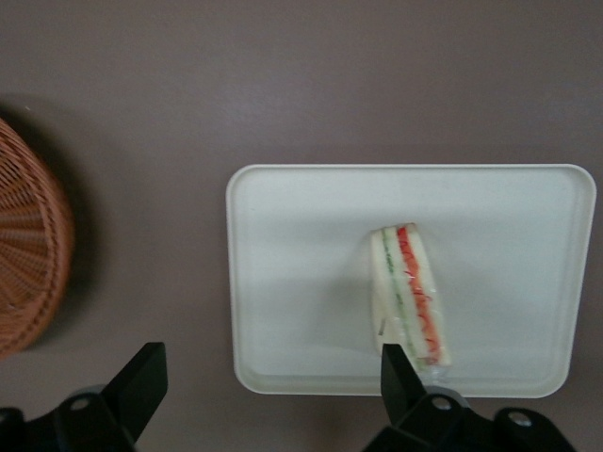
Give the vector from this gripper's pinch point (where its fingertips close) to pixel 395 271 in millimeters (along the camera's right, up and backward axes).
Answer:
(102, 12, -196)

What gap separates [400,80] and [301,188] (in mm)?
147

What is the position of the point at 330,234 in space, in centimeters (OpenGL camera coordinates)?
(2.8, -0.3, -39.8)

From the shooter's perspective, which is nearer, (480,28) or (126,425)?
(126,425)

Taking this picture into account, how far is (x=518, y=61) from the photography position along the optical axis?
355mm

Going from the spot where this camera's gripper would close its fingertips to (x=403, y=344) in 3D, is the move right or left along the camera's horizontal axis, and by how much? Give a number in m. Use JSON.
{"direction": "right", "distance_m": 0.101}

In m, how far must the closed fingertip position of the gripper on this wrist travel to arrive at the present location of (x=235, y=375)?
0.307

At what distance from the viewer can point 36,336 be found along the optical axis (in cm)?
37.4

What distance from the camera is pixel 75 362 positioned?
1.447 ft

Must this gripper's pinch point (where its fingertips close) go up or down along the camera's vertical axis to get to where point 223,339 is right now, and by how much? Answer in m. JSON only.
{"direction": "down", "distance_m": 0.075}

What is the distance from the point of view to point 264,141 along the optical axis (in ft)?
1.250

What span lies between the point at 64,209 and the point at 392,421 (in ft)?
1.178

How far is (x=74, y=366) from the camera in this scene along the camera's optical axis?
1.451 ft

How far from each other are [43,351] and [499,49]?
0.607 m

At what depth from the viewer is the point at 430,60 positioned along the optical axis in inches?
14.10

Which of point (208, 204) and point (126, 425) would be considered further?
point (208, 204)

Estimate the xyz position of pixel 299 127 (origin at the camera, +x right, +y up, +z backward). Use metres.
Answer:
(-0.005, 0.107, -0.377)

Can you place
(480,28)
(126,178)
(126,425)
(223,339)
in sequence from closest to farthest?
(126,425) → (480,28) → (126,178) → (223,339)

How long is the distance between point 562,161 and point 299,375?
36.9 cm

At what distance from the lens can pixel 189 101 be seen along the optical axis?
14.80 inches

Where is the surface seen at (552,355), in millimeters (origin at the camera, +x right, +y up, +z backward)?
(283, -142, -413)

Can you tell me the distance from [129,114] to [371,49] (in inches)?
10.11

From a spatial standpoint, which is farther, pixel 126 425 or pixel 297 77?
pixel 297 77

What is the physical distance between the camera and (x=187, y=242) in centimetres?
40.6

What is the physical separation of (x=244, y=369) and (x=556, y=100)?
0.442 m

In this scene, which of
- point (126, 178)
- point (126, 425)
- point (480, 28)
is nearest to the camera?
point (126, 425)

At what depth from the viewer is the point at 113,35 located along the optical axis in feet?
1.201
